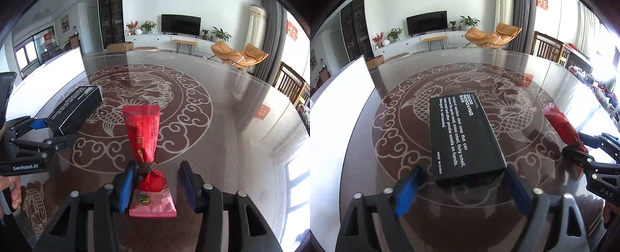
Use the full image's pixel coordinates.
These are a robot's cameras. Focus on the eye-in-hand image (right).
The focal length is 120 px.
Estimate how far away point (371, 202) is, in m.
0.055
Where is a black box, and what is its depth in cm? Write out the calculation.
Location: (463, 133)
Edges: (430, 144), (494, 134)
Apparent size = √((494 − 430)² + (144 − 134)²) = 65 px
Physical size ≈ 6.1 cm
Distance = focal length × physical size ÷ apparent size = 120 × 6.1 ÷ 65 = 11.3 cm
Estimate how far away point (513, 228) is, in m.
0.085
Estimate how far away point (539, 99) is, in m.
0.208
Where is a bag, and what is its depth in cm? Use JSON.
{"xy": [559, 124], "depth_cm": 12.3}
